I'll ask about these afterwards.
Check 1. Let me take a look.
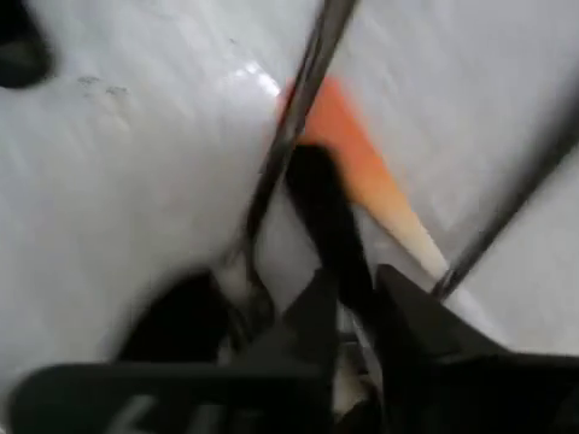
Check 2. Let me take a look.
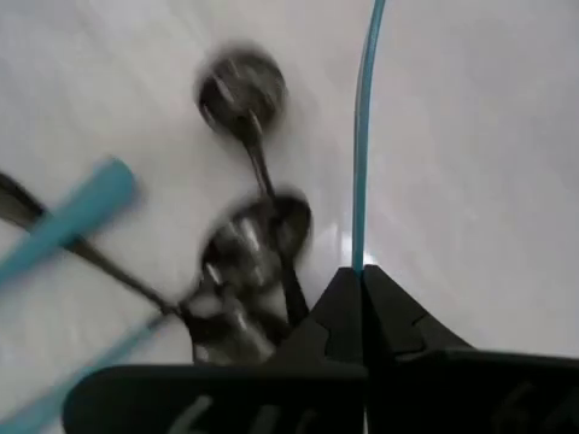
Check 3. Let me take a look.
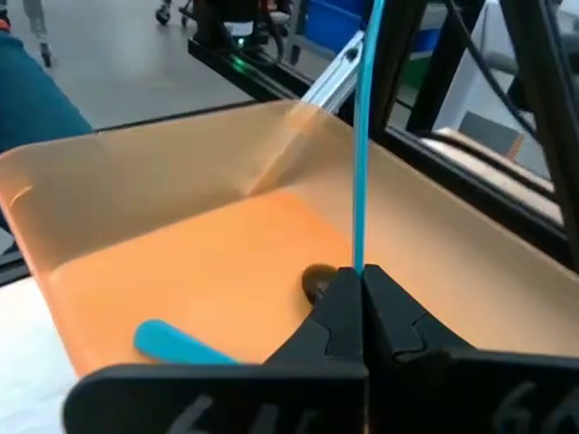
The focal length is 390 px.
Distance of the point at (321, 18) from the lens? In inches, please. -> Roughly 71.6in.
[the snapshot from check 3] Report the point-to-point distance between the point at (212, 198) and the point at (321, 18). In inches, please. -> Roughly 71.5in.
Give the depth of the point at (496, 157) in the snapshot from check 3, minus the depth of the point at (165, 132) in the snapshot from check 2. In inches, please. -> 7.7in.
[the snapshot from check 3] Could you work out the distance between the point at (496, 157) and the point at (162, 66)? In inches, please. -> Roughly 89.7in.
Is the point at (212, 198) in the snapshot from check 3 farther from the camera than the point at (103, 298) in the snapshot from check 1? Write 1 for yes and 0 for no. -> 1
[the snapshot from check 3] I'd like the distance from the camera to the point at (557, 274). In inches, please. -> Roughly 7.6in.
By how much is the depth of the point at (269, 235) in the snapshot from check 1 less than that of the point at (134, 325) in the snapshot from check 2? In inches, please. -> 2.7in.
